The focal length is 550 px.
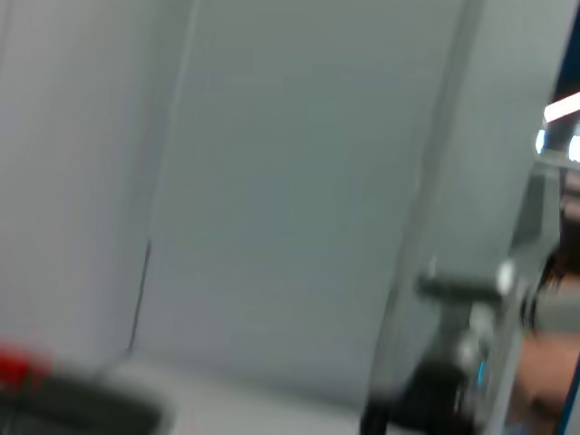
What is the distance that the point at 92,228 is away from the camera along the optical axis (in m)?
0.711

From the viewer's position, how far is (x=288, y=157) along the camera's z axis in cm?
85.2

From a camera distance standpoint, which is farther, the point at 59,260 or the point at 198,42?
the point at 198,42

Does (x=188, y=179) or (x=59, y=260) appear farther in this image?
(x=188, y=179)

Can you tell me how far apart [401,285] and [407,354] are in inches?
4.45

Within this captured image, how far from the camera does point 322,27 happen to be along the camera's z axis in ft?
2.685

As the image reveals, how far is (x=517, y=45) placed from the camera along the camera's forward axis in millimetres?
786

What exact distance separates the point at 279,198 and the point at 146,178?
0.204 meters

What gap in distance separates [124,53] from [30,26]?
17.3cm

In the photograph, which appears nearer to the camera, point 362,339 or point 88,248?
point 88,248

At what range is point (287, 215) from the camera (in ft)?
2.840

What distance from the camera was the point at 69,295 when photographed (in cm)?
69.7

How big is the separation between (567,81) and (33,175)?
2.106 metres

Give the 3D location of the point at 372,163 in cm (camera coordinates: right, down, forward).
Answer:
(13.3, -8.7, 83.6)

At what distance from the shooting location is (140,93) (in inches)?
29.29

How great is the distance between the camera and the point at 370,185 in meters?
0.841

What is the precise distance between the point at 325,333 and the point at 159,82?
0.459 meters

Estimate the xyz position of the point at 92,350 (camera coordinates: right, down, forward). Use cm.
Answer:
(-27.4, 18.5, 79.5)

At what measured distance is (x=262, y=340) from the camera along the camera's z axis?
0.904 metres

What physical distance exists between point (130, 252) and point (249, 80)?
0.318 m

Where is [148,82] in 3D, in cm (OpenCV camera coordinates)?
(-18.6, -19.0, 75.6)
